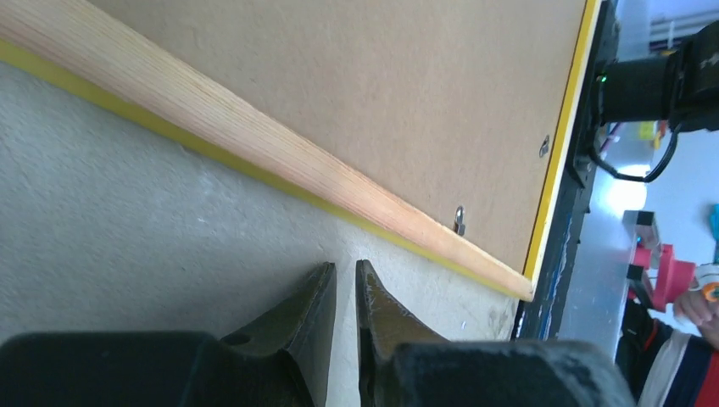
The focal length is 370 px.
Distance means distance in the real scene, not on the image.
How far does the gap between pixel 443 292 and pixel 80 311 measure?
0.585ft

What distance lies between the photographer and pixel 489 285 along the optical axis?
0.864 feet

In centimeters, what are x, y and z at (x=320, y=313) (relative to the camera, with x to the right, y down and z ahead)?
(-1.2, 2.8, 9.7)

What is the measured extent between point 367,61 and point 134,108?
0.091 m

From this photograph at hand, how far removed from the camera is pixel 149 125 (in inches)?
3.85

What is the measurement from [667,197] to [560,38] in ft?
6.854

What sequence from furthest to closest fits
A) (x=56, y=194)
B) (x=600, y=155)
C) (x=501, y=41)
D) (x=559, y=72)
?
(x=600, y=155) > (x=559, y=72) > (x=501, y=41) > (x=56, y=194)

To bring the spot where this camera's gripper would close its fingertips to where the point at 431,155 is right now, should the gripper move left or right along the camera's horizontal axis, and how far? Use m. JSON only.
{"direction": "right", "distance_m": 0.043}

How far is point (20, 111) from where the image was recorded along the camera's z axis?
0.080 metres

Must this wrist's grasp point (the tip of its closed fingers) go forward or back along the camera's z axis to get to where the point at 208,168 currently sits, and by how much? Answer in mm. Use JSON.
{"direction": "back", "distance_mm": 37}

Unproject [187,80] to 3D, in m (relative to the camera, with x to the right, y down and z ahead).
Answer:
(-0.049, -0.035, 0.100)

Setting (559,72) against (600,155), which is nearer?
(559,72)

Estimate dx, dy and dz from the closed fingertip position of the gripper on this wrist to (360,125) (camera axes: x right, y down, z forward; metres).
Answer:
(0.006, -0.059, 0.005)

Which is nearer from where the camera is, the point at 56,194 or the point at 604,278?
the point at 56,194

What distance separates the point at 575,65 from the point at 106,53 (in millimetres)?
368

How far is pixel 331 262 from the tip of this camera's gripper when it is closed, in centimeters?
0.8

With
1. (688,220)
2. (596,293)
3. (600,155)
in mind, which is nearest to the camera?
(600,155)

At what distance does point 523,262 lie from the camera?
30.7 centimetres

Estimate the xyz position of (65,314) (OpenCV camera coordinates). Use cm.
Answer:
(-7.5, 2.7, 9.0)

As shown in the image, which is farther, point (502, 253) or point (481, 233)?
point (502, 253)

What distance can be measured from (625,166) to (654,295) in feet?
1.765

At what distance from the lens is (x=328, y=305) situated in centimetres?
12.2

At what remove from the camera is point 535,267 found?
1.006 feet

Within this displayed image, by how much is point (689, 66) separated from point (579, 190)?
5.56 inches

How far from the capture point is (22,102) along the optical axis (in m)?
0.080

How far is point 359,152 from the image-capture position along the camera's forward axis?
156 mm

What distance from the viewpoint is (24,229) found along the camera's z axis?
8.3 centimetres
